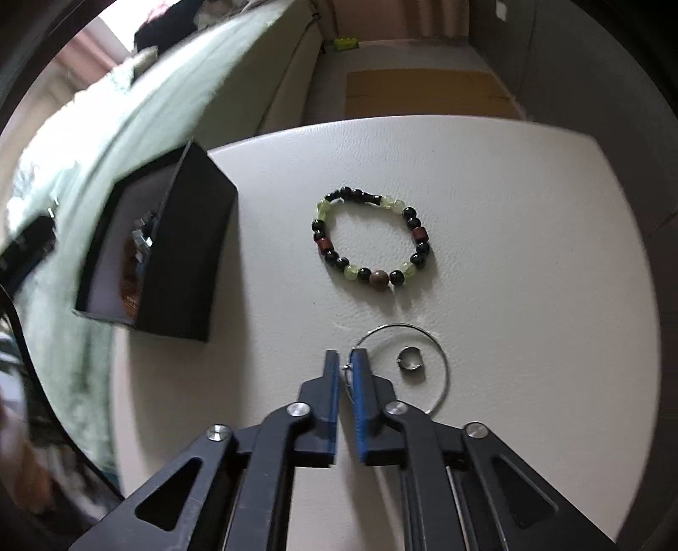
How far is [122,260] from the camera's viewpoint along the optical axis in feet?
0.53

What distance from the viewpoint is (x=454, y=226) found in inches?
5.36

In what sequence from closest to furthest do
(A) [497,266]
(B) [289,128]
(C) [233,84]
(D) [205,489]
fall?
(D) [205,489] → (A) [497,266] → (C) [233,84] → (B) [289,128]

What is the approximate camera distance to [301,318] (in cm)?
14.1

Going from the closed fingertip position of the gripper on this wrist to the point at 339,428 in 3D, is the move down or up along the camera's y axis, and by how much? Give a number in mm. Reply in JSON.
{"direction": "down", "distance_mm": 33}

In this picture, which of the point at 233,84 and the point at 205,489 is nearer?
the point at 205,489

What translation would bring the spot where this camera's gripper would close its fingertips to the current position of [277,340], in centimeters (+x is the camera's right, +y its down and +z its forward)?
(-3.7, -1.0, 1.1)

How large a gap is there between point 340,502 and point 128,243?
244 millimetres

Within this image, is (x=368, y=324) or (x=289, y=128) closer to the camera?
(x=368, y=324)

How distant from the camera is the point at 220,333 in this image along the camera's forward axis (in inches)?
5.87

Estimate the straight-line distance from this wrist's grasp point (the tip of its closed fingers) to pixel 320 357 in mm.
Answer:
13

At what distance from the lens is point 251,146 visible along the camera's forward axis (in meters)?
0.19

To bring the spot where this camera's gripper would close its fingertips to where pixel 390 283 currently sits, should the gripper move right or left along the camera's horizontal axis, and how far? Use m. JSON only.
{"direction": "right", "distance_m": 0.024}

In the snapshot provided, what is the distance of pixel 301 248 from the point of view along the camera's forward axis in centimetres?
15.3

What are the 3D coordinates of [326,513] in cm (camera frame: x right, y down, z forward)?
(-0.9, 12.3, 10.7)

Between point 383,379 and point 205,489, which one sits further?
point 383,379

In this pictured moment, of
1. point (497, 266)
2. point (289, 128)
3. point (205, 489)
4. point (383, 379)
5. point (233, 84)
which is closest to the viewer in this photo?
point (205, 489)

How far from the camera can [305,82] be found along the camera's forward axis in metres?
0.69

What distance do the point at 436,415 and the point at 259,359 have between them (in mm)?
99

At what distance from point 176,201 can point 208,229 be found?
0.03m

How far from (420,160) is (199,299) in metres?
0.17

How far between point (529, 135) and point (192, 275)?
26.3cm

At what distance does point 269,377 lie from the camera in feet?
0.45

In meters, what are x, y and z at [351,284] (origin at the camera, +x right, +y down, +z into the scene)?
(0.005, -0.004, 0.141)

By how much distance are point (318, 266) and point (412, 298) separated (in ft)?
0.18

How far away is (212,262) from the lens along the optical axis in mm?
159

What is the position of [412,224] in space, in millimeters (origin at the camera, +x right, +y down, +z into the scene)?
(39, -37, 137)
